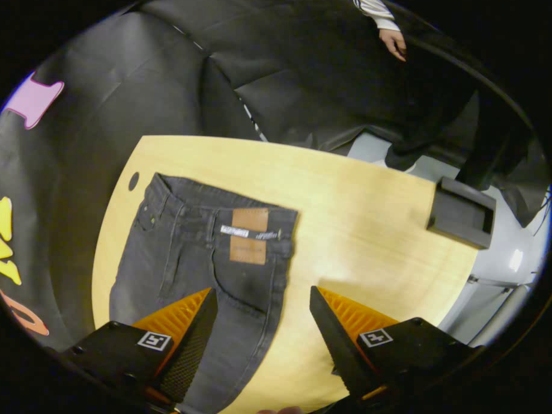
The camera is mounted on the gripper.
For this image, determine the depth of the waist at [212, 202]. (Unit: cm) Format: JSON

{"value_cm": 21.9}

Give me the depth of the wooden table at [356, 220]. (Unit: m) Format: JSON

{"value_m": 0.168}

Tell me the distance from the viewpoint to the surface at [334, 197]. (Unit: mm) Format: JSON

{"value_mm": 182}

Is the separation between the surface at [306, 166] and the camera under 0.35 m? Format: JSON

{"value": true}

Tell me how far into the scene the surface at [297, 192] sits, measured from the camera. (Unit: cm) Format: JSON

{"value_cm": 19.7}

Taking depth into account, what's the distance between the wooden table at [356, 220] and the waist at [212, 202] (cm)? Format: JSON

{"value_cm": 16.0}

